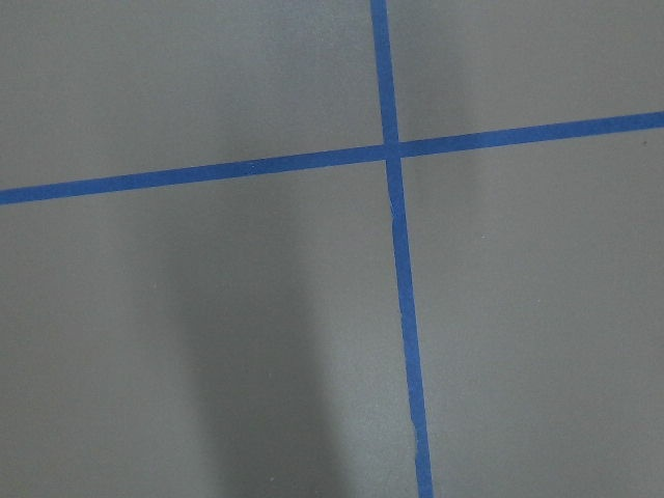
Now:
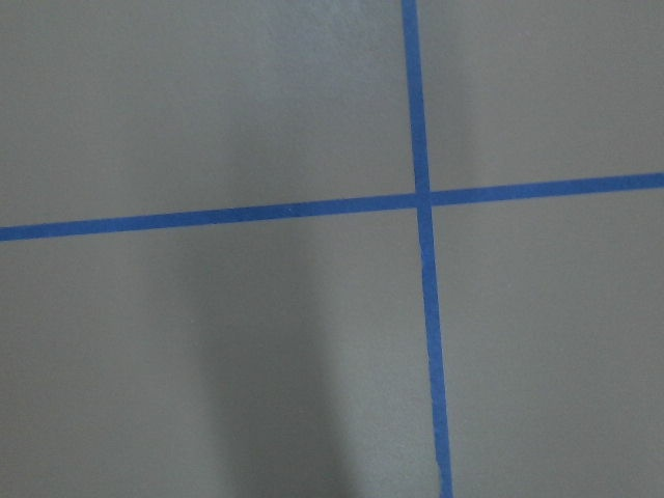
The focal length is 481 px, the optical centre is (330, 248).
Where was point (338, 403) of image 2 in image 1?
[311, 361]
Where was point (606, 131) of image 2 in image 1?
[580, 73]
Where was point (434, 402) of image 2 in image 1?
[408, 358]
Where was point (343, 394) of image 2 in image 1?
[316, 353]
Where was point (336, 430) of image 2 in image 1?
[310, 388]
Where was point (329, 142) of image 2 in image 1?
[294, 94]
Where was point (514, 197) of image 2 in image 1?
[485, 146]
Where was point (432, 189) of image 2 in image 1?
[400, 140]
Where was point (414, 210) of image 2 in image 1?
[383, 162]
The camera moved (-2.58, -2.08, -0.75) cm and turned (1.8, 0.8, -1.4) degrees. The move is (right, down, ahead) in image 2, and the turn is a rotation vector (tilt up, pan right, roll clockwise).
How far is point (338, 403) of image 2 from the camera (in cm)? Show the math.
In image 1: (311, 361)
Lens distortion: small
Corrected for the turn = (311, 361) rotated by (-1.8, -0.8, 1.4) degrees = (301, 377)
Disparity in x = 301 − 338 = -37 px
Pixels from centre = 301 − 330 = -29 px
Depth = (focal length × move right − pixels from centre × move ahead) / disparity = (481 × (-2.58) − (-29) × (-0.75)) / (-37) = (-1240.98 − 21.75) / (-37) = -1262.73 / (-37) = 34.1 cm
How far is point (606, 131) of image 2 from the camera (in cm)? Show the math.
In image 1: (580, 73)
Lens distortion: small
Corrected for the turn = (580, 73) rotated by (-1.8, -0.8, 1.4) degrees = (573, 97)
Disparity in y = 97 − 131 = -34 px
Pixels from centre = 97 − 248 = -151 px
Depth = (focal length × move down − pixels from centre × move ahead) / disparity = (481 × (-2.08) − (-151) × (-0.75)) / (-34) = (-1000.48 − 113.25) / (-34) = -1113.73 / (-34) = 32.8 cm
